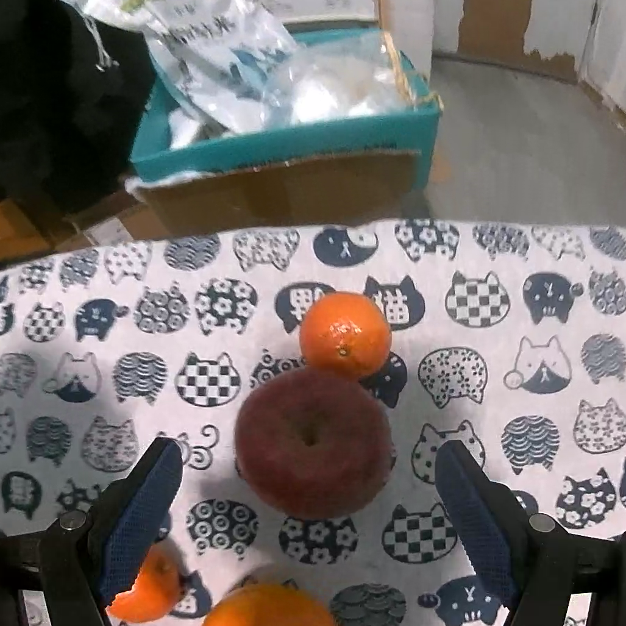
How much is the width of the dark red apple at pixel (312,435) in cm? Answer: Approx. 6.6 cm
For the dark red apple at pixel (312,435) and the glossy orange at pixel (346,336), which is farther from the camera? Answer: The glossy orange
How far does the dark red apple at pixel (312,435) sit from the teal bin at pixel (410,130) in cm? Answer: Approx. 35.1 cm
What is the distance between the camera and the teal bin at pixel (410,130) in cm? Answer: Approx. 34.7 cm
